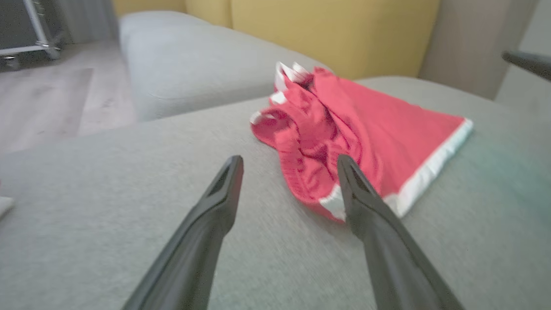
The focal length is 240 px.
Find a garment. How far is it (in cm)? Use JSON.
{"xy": [328, 118], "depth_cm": 27.8}
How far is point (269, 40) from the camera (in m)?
1.129
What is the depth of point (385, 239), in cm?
6.8
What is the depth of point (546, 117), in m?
0.769
